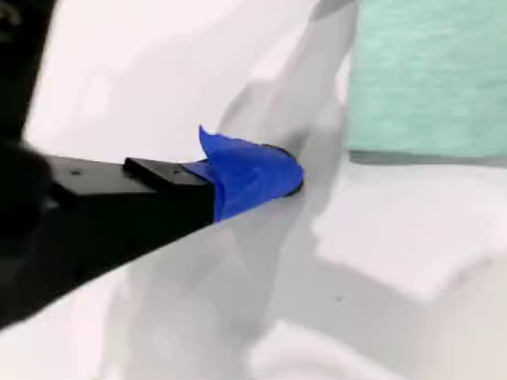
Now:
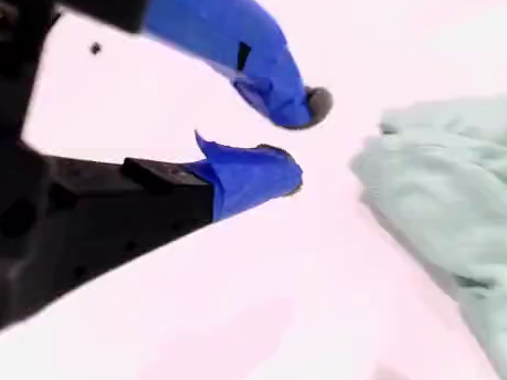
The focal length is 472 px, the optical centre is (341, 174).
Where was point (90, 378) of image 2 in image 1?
[139, 140]
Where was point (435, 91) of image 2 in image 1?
out of view
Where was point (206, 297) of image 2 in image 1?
[259, 32]
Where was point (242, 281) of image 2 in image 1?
[308, 1]
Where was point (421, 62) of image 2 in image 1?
out of view
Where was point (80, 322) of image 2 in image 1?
[115, 83]
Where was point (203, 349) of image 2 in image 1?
[267, 95]
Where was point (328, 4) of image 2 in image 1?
out of view
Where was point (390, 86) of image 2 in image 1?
out of view
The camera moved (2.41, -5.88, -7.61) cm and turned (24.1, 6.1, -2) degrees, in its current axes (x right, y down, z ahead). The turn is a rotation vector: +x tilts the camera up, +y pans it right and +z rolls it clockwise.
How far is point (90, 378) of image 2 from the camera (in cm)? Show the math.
Match in image 1: (139, 140)
Lens distortion: too large to triangulate
Depth ≈ 28.4 cm
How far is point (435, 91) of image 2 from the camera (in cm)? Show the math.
Match in image 1: out of view, so can't triangulate
Depth ≈ 28.1 cm
